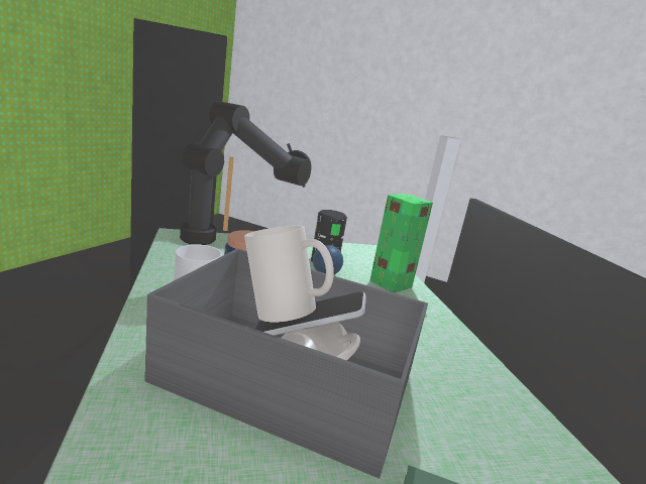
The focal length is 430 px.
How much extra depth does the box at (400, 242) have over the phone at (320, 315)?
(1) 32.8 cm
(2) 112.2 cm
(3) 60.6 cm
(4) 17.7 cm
1

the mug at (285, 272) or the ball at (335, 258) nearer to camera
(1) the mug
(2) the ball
1

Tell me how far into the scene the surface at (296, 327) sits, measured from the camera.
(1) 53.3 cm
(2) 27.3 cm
1

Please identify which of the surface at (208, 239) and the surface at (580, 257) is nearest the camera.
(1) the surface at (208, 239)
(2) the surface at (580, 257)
2

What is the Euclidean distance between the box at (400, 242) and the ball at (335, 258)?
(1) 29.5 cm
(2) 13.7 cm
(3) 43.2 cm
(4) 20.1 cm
2

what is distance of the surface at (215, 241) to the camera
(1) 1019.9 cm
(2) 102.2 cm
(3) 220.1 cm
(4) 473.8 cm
2

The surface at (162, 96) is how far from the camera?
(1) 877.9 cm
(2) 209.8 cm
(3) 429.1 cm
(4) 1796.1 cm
2

